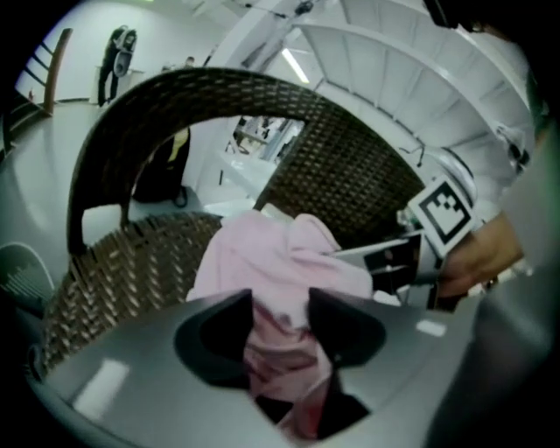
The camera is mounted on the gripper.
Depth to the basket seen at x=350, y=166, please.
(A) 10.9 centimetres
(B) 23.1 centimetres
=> B
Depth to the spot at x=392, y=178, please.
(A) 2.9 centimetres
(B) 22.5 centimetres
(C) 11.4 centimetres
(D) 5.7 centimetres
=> B
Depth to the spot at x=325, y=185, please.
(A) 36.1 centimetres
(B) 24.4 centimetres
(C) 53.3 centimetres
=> B
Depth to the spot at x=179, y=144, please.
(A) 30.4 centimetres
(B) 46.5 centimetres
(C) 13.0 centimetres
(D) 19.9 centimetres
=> B
